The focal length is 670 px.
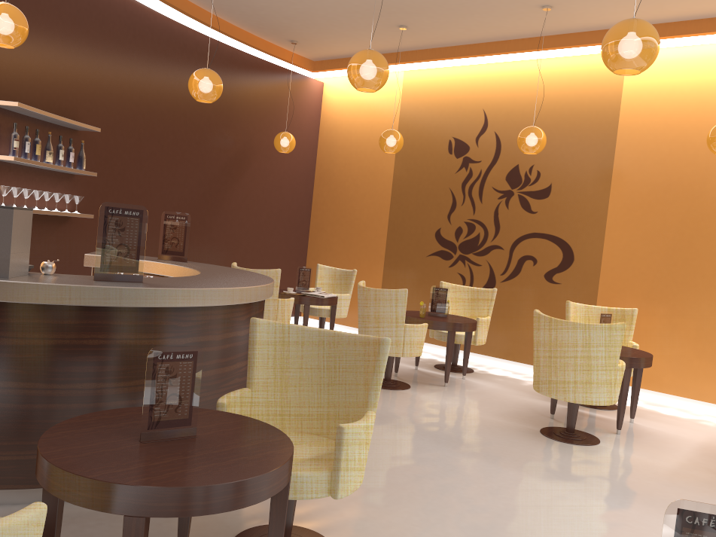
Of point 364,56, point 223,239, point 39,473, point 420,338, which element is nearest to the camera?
point 39,473

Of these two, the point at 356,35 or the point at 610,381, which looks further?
the point at 356,35

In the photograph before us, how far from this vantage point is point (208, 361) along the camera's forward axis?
381cm

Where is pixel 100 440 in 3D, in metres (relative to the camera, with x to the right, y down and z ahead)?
(-0.89, 0.59, 2.30)

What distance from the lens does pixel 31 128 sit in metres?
6.10

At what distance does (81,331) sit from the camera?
3.28m

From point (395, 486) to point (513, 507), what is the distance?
0.70 meters

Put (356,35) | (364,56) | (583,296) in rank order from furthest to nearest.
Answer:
(356,35) → (583,296) → (364,56)

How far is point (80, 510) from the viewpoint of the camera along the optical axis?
3261 mm

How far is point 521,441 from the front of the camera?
522 cm

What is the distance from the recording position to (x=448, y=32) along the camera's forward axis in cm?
799

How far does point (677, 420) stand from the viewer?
21.3 ft

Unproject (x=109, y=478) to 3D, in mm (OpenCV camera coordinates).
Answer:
(-739, 625, 1984)

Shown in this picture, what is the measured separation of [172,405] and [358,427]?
0.82 metres

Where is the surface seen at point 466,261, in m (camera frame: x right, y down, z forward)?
(1.44, -0.09, 8.84)

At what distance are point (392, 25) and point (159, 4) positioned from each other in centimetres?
271

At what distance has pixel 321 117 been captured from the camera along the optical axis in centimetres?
1049

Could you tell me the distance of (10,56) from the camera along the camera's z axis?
5725 millimetres

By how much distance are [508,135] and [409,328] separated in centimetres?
339

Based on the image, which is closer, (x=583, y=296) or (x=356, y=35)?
(x=583, y=296)

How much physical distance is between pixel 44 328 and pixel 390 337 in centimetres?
370

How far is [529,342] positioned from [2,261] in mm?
6425

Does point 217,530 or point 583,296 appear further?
point 583,296
